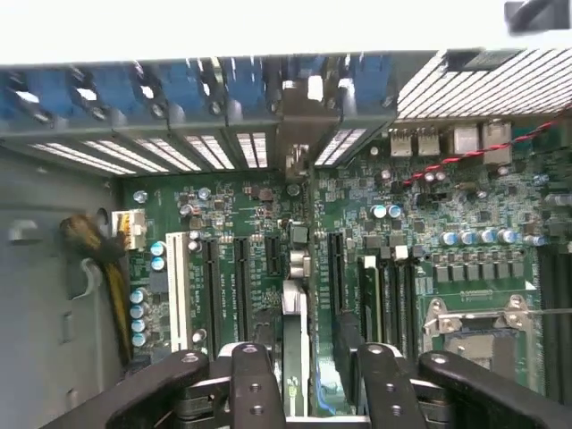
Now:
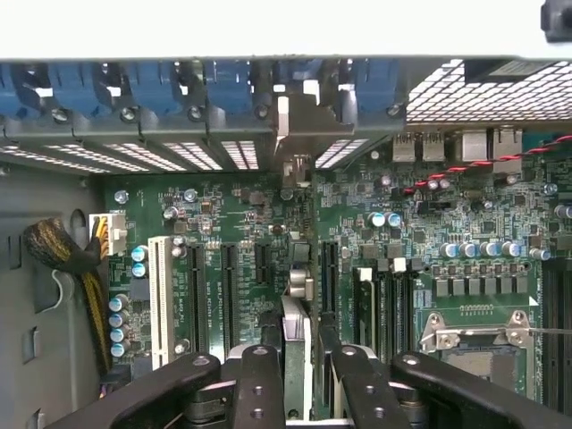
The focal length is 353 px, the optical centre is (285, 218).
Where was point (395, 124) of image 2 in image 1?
[388, 114]
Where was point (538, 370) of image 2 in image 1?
[538, 352]
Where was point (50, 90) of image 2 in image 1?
[94, 92]
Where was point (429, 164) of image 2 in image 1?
[425, 159]
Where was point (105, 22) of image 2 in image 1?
[153, 30]
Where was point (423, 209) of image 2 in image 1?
[421, 200]
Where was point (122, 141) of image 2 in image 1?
[152, 136]
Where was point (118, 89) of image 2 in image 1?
[149, 89]
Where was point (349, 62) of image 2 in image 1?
[348, 59]
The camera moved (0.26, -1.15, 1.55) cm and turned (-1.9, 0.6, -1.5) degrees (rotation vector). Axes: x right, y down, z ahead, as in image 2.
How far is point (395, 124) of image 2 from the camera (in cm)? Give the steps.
Same point in image 1: (388, 114)
Lens distortion: small
Without the rotation = (388, 114) rotated by (1.9, -0.6, 1.5) degrees = (388, 104)
Shift in y = 104 − 124 = -20 px
Pixels from centre = 104 − 218 = -114 px
Depth = (focal length × move down − pixels from centre × move ahead) ÷ shift = (353 × (-1.15) − (-114) × 1.55) ÷ (-20) = (-405.95 − (-176.7)) ÷ (-20) = -229.25 ÷ (-20) = 11.5 cm
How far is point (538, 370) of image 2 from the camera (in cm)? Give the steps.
Same point in image 1: (538, 352)
Lens distortion: small
Without the rotation = (538, 352) rotated by (1.9, -0.6, 1.5) degrees = (526, 344)
Shift in y = 344 − 370 = -26 px
Pixels from centre = 344 − 218 = 126 px
Depth = (focal length × move down − pixels from centre × move ahead) ÷ shift = (353 × (-1.15) − 126 × 1.55) ÷ (-26) = (-405.95 − 195.3) ÷ (-26) = -601.25 ÷ (-26) = 23.1 cm
